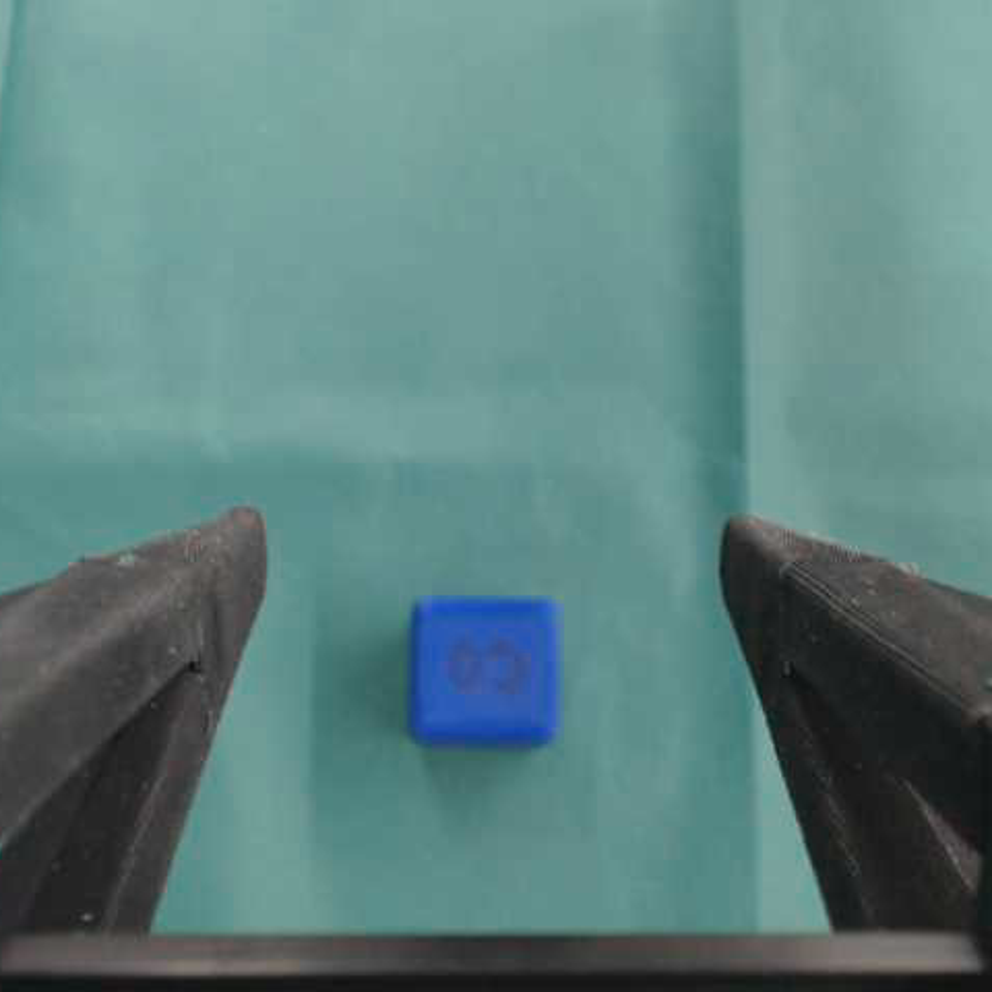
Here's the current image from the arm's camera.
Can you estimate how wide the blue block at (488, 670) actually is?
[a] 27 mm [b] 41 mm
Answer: [b] 41 mm
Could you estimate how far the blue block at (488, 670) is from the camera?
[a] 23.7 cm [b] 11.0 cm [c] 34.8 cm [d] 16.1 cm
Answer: [c] 34.8 cm
